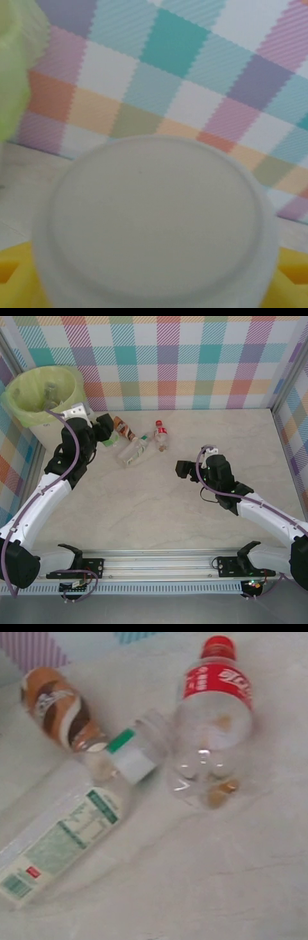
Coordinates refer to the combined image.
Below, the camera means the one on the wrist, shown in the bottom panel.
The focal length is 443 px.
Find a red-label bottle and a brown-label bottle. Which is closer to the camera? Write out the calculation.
Red-label bottle: pixel (211, 717), depth ≈ 31.1 cm
Brown-label bottle: pixel (57, 703), depth ≈ 43.2 cm
Depths: 31.1 < 43.2
Answer: red-label bottle
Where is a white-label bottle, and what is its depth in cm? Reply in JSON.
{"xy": [48, 845], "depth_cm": 34.4}
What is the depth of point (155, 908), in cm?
32.4
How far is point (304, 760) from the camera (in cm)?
32.8
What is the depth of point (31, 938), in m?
0.370
